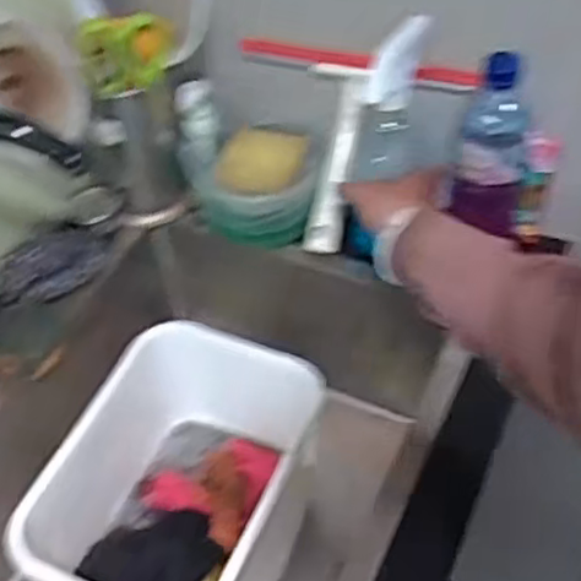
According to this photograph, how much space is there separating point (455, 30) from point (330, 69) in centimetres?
13.8

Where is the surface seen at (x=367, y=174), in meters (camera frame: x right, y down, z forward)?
(0.075, -0.113, 0.838)

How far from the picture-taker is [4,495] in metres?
0.90

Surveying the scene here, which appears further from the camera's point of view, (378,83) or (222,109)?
(222,109)

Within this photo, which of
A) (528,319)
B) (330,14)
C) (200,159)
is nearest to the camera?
(528,319)

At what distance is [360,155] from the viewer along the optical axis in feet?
2.67

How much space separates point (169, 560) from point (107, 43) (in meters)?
0.50

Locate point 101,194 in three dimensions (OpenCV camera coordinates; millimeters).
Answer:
(-201, -102, 895)

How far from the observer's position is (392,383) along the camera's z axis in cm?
96.9

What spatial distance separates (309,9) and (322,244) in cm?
27.8

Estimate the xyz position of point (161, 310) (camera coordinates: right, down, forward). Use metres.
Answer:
(-0.146, 0.023, 0.951)

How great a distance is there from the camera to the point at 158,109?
86.0 centimetres

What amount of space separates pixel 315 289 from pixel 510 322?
1.067ft

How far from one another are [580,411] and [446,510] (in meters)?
0.31

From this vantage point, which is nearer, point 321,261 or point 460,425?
point 460,425

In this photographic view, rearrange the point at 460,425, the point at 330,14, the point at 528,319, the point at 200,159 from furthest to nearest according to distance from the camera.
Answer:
the point at 330,14 → the point at 200,159 → the point at 460,425 → the point at 528,319

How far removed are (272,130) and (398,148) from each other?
0.16 metres

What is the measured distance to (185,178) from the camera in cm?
92.8

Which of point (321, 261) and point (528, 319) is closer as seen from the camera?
point (528, 319)

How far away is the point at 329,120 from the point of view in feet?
2.97

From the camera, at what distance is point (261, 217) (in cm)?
89.0

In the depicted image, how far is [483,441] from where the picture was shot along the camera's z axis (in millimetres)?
803

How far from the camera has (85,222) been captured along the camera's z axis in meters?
0.91
